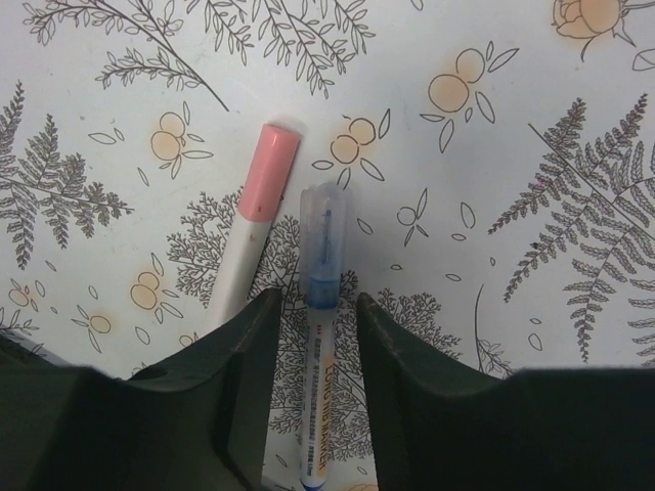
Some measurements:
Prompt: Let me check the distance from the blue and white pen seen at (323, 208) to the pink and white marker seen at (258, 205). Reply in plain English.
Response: It comes to 2.2 centimeters.

